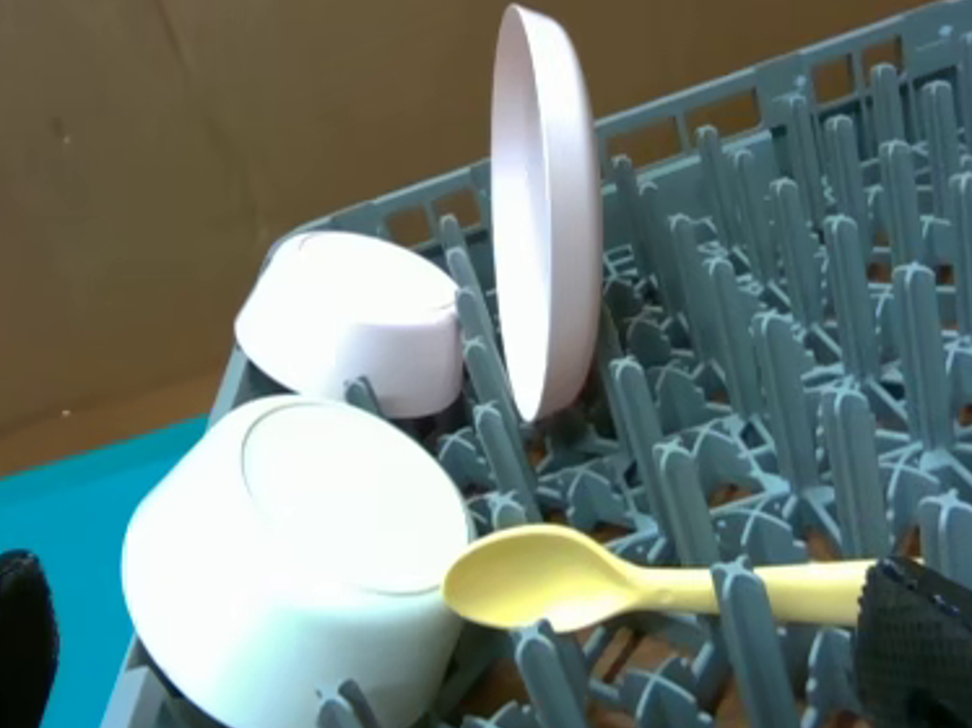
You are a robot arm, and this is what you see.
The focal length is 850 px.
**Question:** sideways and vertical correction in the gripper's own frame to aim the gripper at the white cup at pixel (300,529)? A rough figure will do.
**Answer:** left: 5cm, down: 10cm

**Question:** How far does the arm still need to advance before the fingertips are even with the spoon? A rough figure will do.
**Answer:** 12cm

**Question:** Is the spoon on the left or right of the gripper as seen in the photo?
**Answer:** right

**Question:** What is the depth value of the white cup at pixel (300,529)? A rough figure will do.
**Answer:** 25cm

